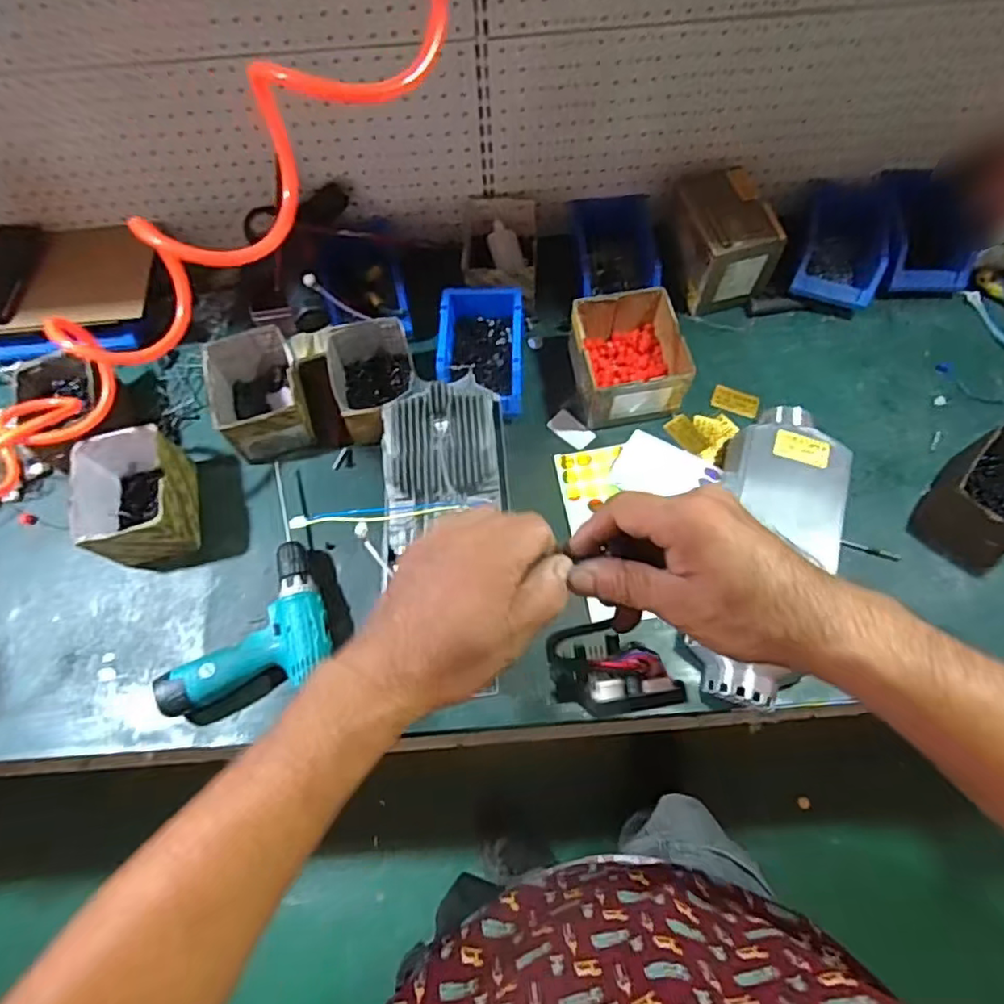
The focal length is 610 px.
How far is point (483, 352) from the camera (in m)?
0.848
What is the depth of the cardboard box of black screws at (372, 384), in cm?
85.8
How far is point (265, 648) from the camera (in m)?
0.723
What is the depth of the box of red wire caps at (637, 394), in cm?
86.0
